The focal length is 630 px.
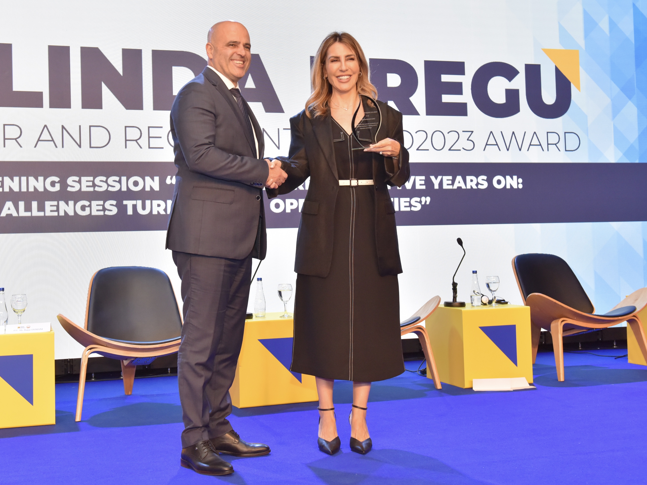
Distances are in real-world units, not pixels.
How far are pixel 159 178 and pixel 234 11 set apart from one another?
1533 mm

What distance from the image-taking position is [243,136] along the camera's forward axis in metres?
2.64

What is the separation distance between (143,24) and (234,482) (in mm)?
3905

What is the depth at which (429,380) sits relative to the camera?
4.54m

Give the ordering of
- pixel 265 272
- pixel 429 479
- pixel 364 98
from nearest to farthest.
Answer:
pixel 429 479 → pixel 364 98 → pixel 265 272

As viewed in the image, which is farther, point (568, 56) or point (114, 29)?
point (568, 56)

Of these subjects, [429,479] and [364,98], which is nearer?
[429,479]

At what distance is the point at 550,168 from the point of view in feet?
19.1

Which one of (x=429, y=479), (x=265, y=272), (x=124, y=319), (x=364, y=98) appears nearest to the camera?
(x=429, y=479)

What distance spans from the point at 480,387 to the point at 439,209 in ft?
6.29

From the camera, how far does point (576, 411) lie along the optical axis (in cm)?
342

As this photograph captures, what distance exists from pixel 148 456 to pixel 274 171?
1.36m

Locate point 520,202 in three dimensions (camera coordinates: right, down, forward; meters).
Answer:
(1.79, -0.37, 5.72)

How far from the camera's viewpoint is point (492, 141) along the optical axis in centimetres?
570

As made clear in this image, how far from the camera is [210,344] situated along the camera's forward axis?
2514 millimetres

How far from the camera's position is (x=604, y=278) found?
588cm

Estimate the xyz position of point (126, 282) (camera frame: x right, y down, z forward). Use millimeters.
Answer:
(-1370, 275, 4326)

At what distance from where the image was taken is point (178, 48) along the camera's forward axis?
5067mm

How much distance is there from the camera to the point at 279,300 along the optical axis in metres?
5.12

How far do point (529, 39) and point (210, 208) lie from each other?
4.46 m

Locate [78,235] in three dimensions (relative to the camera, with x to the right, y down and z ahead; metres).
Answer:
(-1.88, -0.05, 4.79)

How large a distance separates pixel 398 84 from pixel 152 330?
9.81ft

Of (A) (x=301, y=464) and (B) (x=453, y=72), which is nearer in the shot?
(A) (x=301, y=464)
